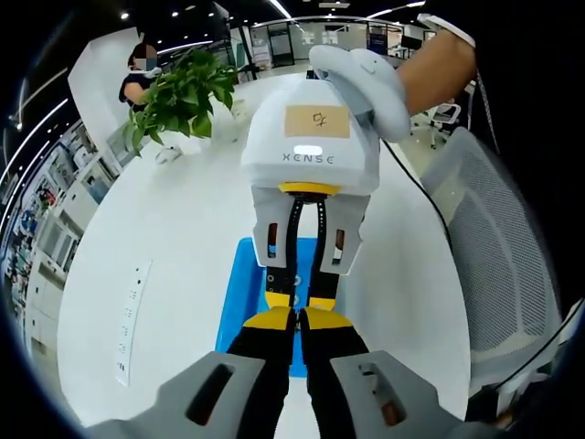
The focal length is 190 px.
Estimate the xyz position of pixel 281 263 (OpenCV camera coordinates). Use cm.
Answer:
(-1.2, 3.5, 15.1)

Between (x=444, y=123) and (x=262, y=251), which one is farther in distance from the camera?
(x=444, y=123)

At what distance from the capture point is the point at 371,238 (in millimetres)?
294

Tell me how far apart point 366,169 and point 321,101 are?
3.5cm

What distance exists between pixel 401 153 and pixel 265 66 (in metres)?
6.214

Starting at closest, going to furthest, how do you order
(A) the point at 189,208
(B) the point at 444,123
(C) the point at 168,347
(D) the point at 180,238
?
(C) the point at 168,347 → (D) the point at 180,238 → (A) the point at 189,208 → (B) the point at 444,123

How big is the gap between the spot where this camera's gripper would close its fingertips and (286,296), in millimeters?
37

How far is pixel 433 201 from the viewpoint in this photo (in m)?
0.320

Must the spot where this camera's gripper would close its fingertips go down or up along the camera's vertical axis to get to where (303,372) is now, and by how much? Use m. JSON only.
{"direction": "down", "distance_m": 0.093}

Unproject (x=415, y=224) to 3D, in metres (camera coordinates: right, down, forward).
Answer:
(0.210, 0.009, 0.296)

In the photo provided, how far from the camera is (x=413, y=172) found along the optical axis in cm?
37.4

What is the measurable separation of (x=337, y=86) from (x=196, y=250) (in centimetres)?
34.3

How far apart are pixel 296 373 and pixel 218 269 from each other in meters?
0.206

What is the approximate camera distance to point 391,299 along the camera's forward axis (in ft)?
0.750

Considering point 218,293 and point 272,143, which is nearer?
point 272,143

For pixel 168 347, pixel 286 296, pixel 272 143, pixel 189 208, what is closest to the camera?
pixel 272 143

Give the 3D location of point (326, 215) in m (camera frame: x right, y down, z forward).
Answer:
(0.022, -0.003, 0.139)

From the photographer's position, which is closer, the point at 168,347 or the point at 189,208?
the point at 168,347

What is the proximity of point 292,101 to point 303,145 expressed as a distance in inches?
0.92

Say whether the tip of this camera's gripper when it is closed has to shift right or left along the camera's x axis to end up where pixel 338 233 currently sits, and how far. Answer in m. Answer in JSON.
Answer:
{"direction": "right", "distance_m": 0.028}

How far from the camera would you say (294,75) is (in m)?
1.188

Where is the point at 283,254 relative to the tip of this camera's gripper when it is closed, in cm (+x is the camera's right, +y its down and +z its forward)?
(-1.4, -3.1, 3.4)

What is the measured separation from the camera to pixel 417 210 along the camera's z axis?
31.2cm

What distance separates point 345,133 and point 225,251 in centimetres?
29.6

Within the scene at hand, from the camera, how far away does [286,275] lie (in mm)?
151

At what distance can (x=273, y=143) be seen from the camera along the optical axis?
0.072 meters

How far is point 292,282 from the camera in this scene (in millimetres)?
153
